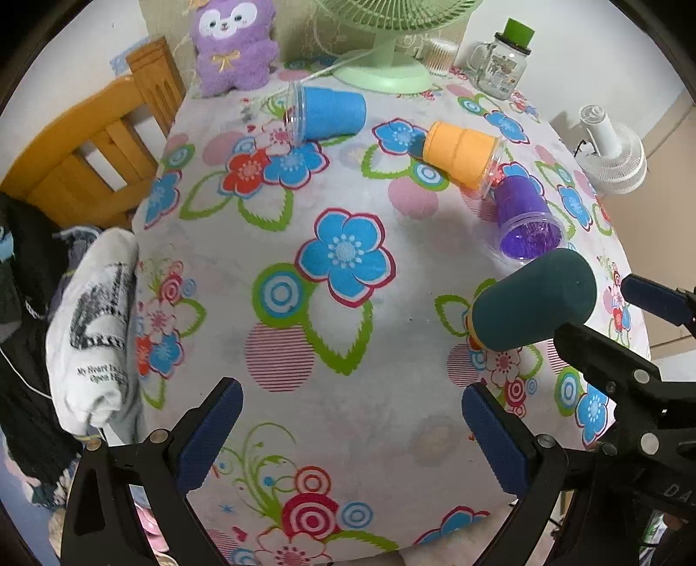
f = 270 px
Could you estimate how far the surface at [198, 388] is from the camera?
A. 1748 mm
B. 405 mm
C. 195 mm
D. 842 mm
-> C. 195 mm
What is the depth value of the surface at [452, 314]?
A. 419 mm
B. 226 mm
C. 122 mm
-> B. 226 mm
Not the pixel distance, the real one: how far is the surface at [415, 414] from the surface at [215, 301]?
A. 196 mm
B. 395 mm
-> A. 196 mm
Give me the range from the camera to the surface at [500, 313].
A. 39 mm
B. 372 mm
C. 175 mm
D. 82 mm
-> C. 175 mm
